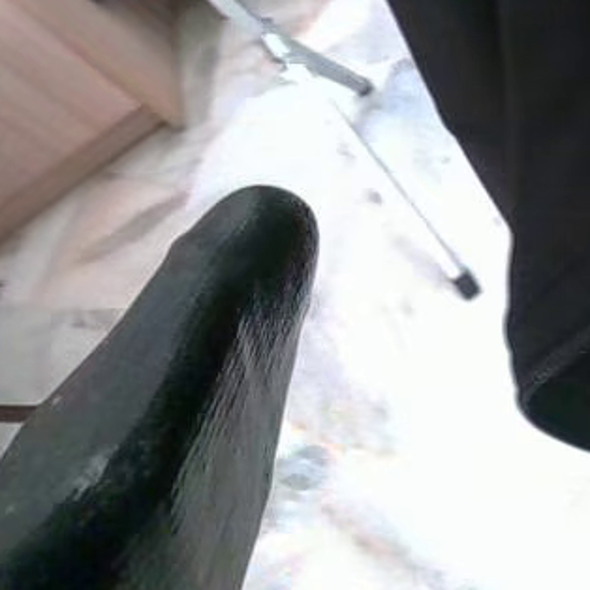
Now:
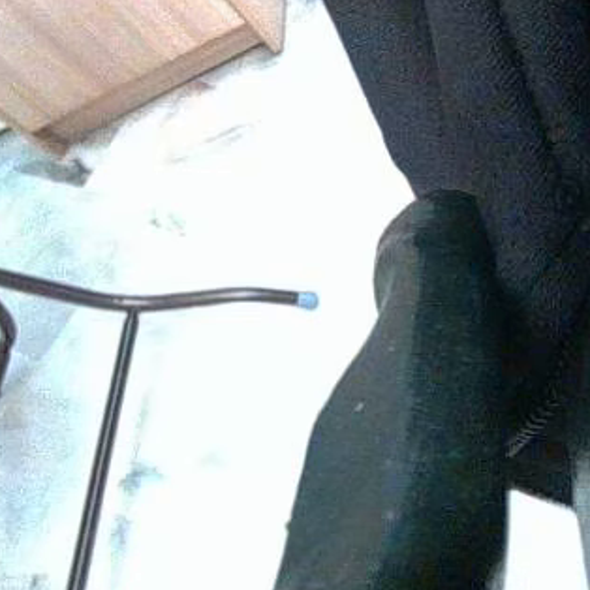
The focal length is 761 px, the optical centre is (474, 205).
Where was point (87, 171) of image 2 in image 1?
out of view
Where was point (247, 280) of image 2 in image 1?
hidden
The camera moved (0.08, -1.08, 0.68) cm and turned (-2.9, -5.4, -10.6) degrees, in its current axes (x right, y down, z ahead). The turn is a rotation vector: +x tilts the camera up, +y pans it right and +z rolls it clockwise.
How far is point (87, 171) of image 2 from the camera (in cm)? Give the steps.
Match in image 1: out of view, so can't triangulate
Estimated depth ≈ 135.5 cm
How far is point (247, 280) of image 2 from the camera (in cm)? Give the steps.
Match in image 1: hidden, so can't triangulate
Estimated depth ≈ 103.7 cm
